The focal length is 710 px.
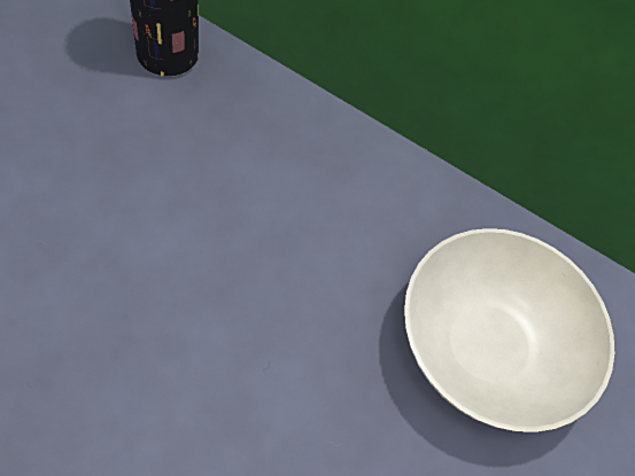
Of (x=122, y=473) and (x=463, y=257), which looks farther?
(x=463, y=257)

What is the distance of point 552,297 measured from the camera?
0.529 meters

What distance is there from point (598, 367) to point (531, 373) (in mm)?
47

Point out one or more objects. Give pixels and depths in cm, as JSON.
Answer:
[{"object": "bowl", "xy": [509, 330], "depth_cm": 52.8}]

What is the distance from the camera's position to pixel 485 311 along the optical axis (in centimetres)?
53.3

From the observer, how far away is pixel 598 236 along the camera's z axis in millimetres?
805

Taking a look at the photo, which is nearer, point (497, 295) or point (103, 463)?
point (103, 463)

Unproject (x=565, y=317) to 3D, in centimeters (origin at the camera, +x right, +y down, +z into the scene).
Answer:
(18.2, 5.8, 52.3)

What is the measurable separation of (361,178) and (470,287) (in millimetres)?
125

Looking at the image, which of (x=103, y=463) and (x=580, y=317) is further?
(x=580, y=317)

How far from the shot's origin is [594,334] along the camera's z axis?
504 millimetres

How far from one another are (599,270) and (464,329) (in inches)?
5.22

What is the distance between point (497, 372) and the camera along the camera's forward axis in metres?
0.511

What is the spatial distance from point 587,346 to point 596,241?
34.1 cm

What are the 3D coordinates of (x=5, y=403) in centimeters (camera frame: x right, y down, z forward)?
(-20.3, 10.8, 45.7)

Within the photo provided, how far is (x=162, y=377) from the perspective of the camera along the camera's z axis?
479 millimetres

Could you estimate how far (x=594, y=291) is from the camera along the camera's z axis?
1.663 feet

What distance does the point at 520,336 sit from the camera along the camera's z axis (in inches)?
20.75
